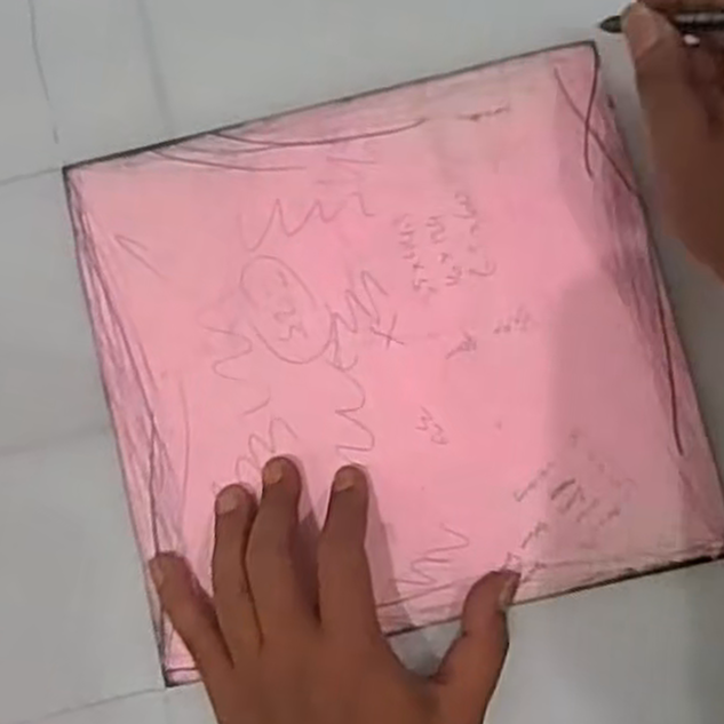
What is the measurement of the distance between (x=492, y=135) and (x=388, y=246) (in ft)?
0.23

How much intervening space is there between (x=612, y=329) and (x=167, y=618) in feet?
0.77

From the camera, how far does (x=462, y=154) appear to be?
1.343 ft

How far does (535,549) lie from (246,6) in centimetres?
29.1

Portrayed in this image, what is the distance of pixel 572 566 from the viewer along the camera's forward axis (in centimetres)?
40.1

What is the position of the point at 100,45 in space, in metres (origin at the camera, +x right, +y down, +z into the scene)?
(-0.126, -0.153, 0.425)

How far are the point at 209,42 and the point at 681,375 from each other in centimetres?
27.0

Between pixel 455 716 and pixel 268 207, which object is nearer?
pixel 455 716

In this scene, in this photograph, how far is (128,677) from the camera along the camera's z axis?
0.41 meters

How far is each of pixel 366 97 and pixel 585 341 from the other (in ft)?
0.50

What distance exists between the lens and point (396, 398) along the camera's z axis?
1.338ft

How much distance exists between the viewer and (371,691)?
360 mm

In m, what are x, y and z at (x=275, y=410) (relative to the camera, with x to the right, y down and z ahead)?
(-0.039, 0.021, 0.411)

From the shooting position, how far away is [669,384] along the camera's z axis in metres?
0.40

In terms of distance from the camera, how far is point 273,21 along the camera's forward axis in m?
0.43

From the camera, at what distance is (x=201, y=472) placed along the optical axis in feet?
1.35

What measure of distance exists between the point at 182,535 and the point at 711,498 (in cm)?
23.5

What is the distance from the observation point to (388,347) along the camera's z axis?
0.41m

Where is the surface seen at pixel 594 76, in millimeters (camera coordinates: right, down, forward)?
(108, -133, 410)

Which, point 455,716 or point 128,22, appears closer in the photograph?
point 455,716
